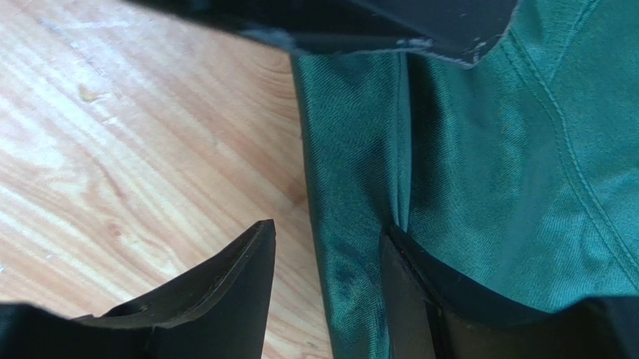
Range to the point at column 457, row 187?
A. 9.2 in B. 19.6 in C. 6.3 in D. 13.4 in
C.
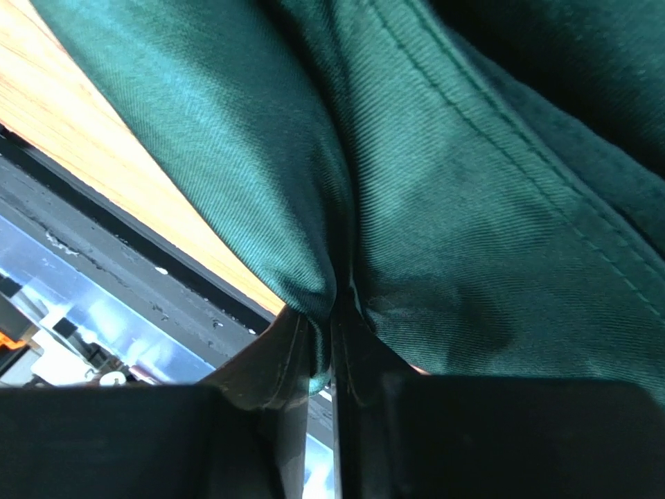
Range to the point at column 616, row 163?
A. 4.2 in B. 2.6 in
B.
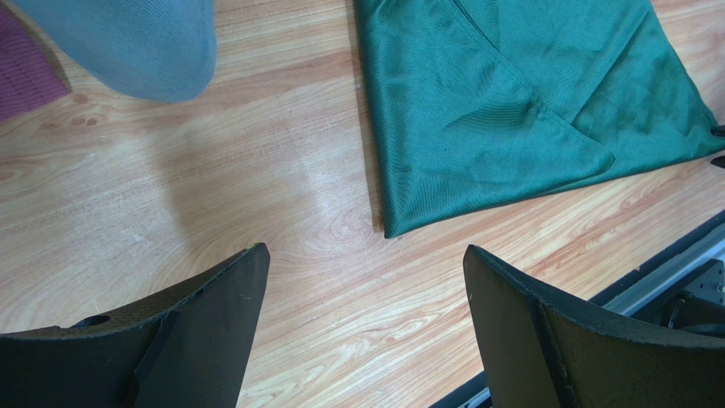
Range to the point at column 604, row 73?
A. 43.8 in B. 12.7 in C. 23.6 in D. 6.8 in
B.
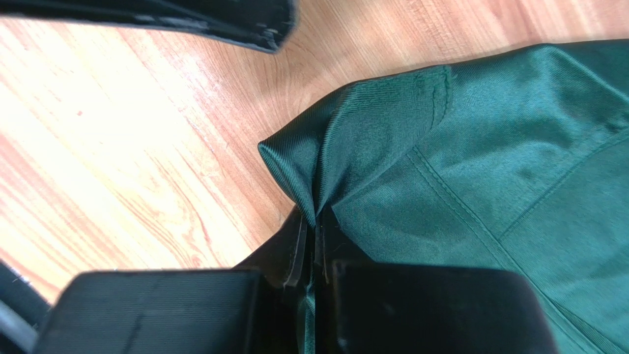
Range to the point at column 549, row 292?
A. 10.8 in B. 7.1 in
B.
